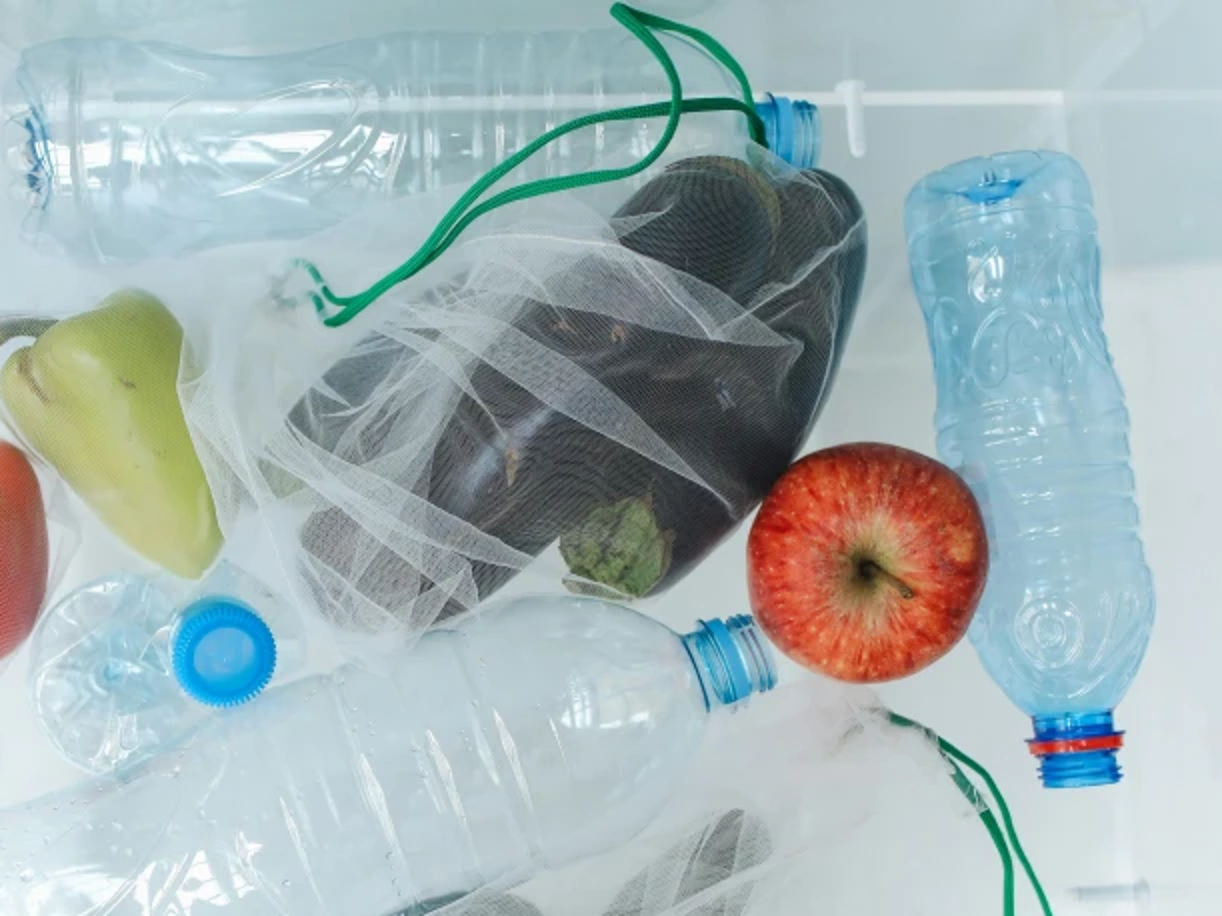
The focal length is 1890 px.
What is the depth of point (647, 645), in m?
0.582
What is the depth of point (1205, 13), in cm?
60.9
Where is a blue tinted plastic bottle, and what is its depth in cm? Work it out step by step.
Pixel: (1039, 441)
Endpoints: (991, 159), (1093, 783)
Span in the image = √((1093 - 991)² + (783 - 159)²) = 632 px
True span ≈ 20.5 cm
Distance = focal length · true span / span in the image = 1890 · 20.5 / 632 = 61.3 cm
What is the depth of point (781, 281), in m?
0.566
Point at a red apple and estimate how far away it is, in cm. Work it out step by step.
Pixel: (867, 563)
Endpoints: (767, 635), (967, 489)
Span in the image = √((967 - 767)² + (635 - 489)²) = 248 px
True span ≈ 7.2 cm
Distance = focal length · true span / span in the image = 1890 · 7.2 / 248 = 54.9 cm
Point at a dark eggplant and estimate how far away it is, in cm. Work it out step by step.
Pixel: (643, 369)
Endpoints: (323, 593), (863, 237)
Span in the image = √((863 - 323)² + (593 - 237)²) = 647 px
True span ≈ 19.3 cm
Distance = focal length · true span / span in the image = 1890 · 19.3 / 647 = 56.4 cm
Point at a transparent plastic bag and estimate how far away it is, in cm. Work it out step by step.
Pixel: (523, 387)
Endpoints: (211, 483), (859, 291)
Span in the image = √((859 - 211)² + (483 - 291)²) = 676 px
True span ≈ 20.1 cm
Distance = focal length · true span / span in the image = 1890 · 20.1 / 676 = 56.2 cm
